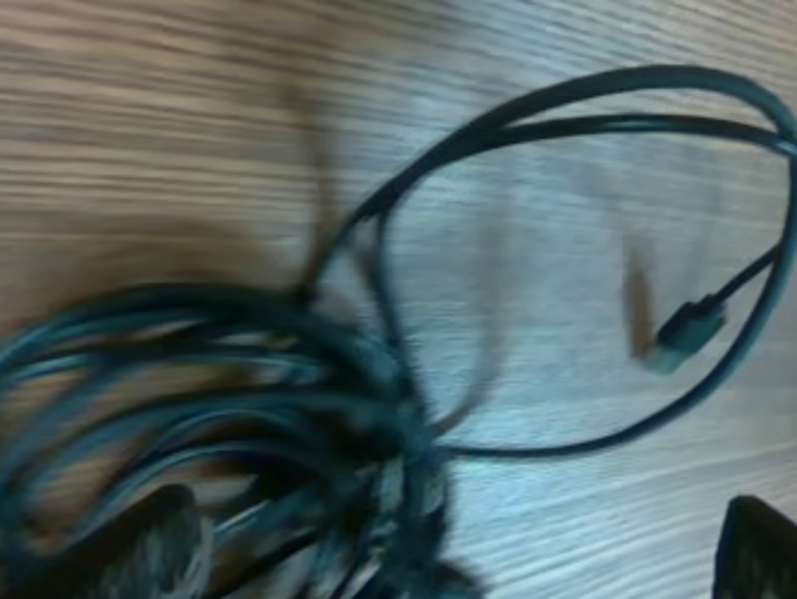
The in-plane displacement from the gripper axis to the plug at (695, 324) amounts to 0.07 m to the right and 0.05 m down.
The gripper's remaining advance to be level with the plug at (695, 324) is 0.13 m.
